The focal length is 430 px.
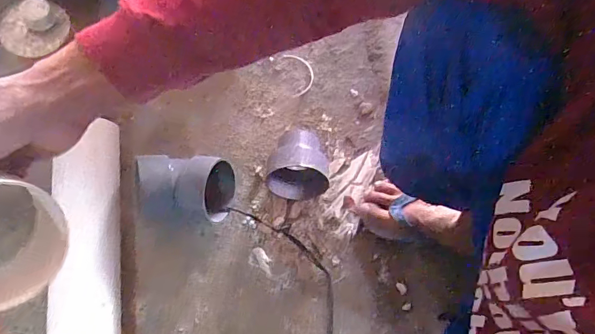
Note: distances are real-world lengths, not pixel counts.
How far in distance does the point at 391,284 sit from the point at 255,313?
214mm

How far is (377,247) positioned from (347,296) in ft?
0.294

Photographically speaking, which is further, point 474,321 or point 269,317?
point 269,317

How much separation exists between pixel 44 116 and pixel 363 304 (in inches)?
20.55

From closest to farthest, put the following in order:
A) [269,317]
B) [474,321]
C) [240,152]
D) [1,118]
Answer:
[1,118] < [474,321] < [269,317] < [240,152]

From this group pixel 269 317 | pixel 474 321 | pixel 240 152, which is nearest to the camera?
pixel 474 321

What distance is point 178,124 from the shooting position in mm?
714

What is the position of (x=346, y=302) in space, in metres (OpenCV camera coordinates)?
(0.076, 0.209, 0.664)

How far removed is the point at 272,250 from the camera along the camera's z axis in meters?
0.671

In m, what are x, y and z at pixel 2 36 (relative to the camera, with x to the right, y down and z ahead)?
(-0.445, -0.198, 0.649)

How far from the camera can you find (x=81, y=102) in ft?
1.008

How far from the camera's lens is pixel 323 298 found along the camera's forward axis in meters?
0.664

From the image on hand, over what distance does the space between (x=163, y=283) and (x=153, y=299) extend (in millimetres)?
26

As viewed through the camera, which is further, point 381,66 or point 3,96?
point 381,66

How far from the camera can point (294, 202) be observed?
2.282 ft

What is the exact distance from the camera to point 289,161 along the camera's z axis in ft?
2.056

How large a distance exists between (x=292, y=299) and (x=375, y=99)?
14.06 inches

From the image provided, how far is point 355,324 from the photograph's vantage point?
0.655 metres

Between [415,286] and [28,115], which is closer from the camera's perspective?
[28,115]

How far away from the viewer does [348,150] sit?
0.727 metres

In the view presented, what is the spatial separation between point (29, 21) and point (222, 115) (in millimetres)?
317

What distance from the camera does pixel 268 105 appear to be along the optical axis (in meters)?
0.747

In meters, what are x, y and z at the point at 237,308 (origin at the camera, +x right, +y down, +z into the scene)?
(-0.090, 0.214, 0.649)
